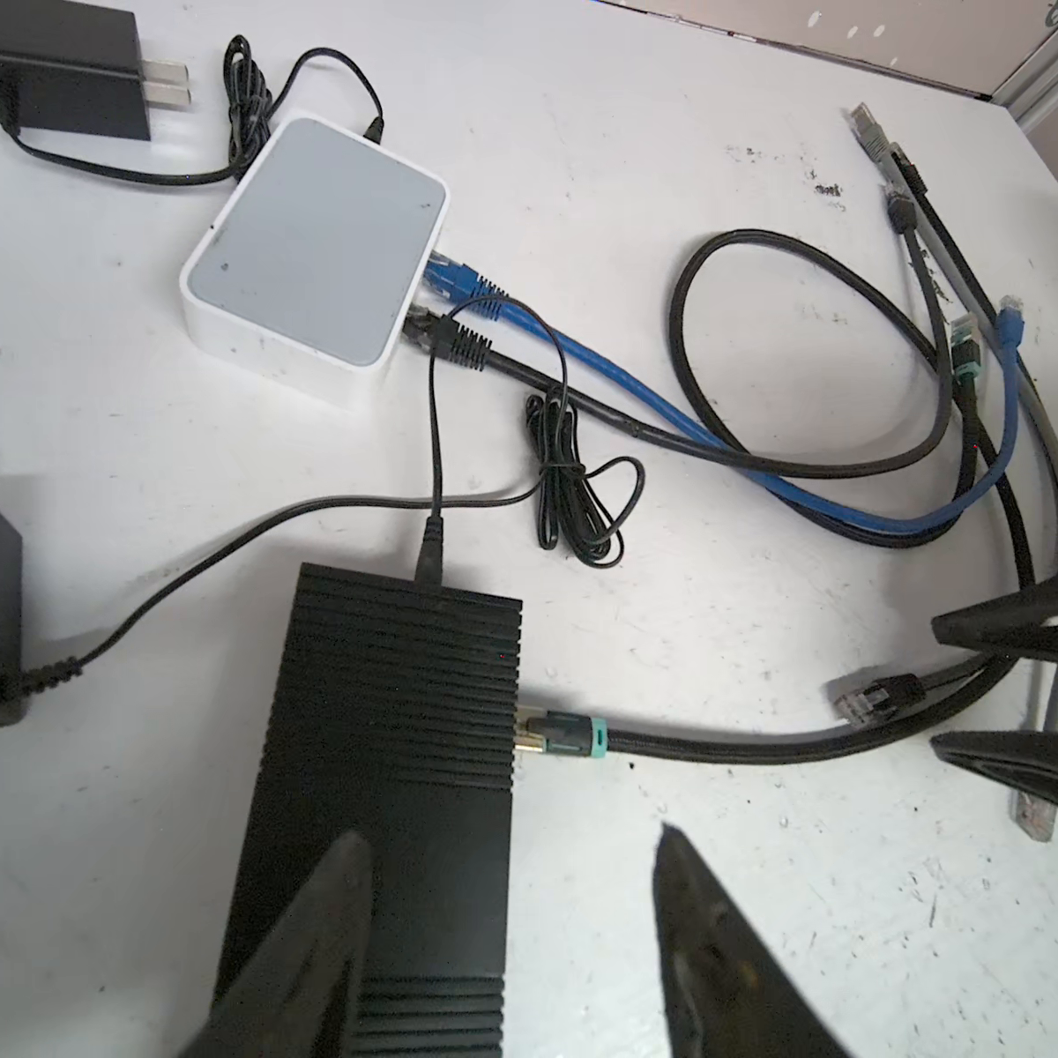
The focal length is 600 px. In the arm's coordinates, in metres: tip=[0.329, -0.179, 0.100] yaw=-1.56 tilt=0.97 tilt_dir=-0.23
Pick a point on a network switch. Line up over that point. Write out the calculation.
Network switch: pixel (389, 733)
Where the gripper would land: (417, 853)
Error right in the picture: about -0.010 m
Error up in the picture: about 0.026 m
Picture right, in the arm's axes = (cos(yaw), sin(yaw)) = (cos(-1.56), sin(-1.56)) = (0.011, -1.000)
Picture up, in the arm's axes = (-sin(yaw), cos(yaw)) = (1.000, 0.011)
Move = error right * picture right + error up * picture up = -0.010 * (0.011, -1.000) + 0.026 * (1.000, 0.011) = (0.026, 0.010) m
New position = tip + move = (0.329, -0.179) + (0.026, 0.010) = (0.355, -0.169) m
Distance to move = sqrt(0.026^2 + 0.010^2) = 0.028 m
Lined up to begin with (within 0.02 m)? 0.028 >= 0.02, so no
